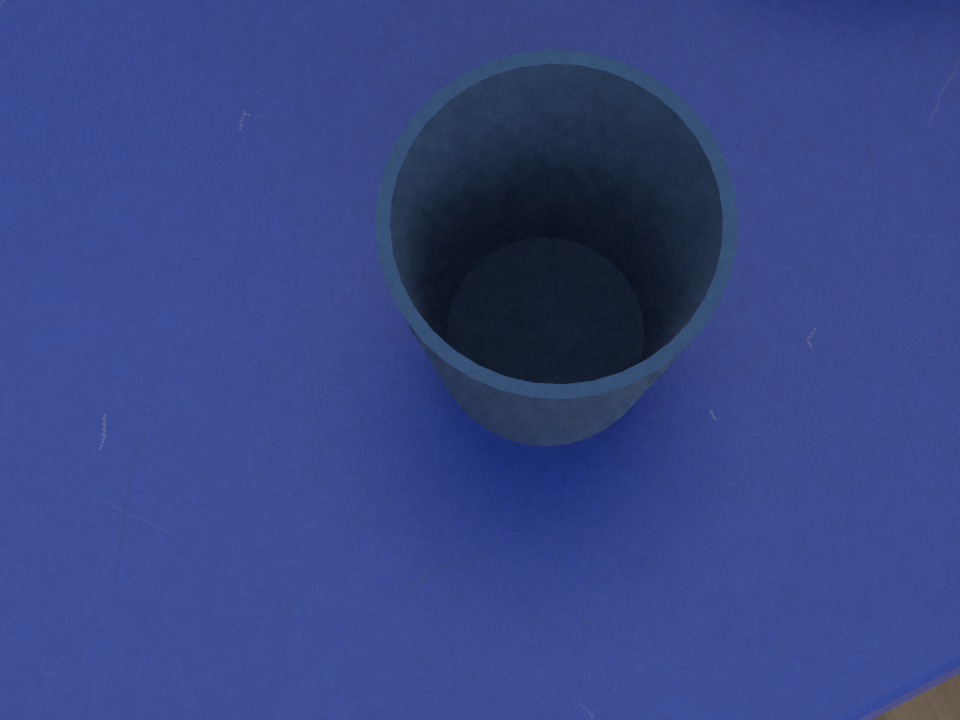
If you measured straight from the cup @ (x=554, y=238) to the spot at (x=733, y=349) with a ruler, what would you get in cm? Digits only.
4.8
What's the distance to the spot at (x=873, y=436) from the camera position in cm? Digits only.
75.4
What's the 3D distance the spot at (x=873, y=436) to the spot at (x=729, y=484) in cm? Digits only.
3.5
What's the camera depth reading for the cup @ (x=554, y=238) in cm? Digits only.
76.1
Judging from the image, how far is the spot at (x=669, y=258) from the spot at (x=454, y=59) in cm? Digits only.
8.7
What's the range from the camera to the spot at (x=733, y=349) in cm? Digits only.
75.9
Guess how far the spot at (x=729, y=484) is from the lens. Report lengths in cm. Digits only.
75.1
